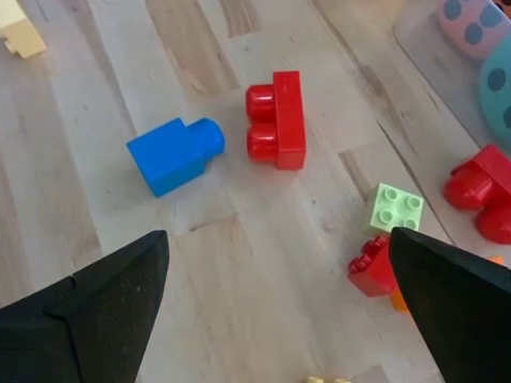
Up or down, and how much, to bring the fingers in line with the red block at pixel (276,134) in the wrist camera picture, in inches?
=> up 0.4 in
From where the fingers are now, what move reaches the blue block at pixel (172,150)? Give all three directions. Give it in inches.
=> left 2.5 in / up 0.1 in / forward 4.5 in
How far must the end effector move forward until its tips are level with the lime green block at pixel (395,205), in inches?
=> about 4.5 in
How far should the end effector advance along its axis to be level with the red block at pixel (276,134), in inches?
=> about 5.2 in
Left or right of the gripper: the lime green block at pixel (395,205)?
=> right
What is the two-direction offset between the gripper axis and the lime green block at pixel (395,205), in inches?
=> right 3.2 in / down 1.4 in
